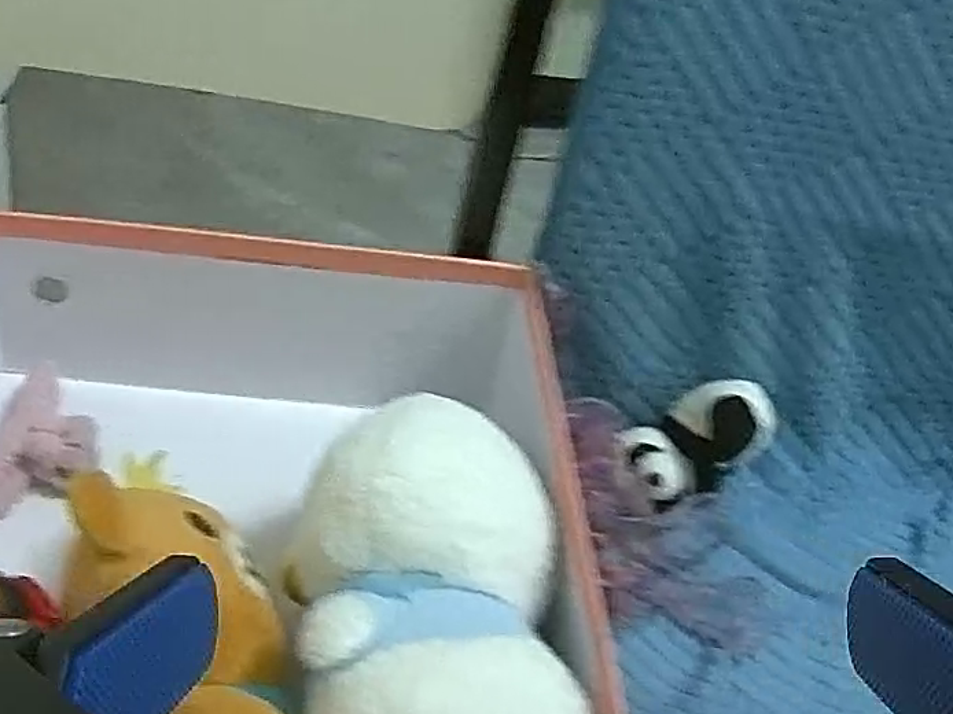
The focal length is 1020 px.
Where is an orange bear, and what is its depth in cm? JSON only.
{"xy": [242, 625], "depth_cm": 37.1}
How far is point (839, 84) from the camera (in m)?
0.538
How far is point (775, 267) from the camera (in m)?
0.597
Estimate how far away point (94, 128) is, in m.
1.433
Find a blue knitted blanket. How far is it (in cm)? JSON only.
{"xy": [889, 113], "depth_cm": 54.8}
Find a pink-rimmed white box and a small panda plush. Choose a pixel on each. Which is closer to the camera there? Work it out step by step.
Pink-rimmed white box: at (271, 257), depth: about 54.4 cm
Small panda plush: at (690, 449), depth: about 60.4 cm
Depths: 54.4 < 60.4
Answer: pink-rimmed white box
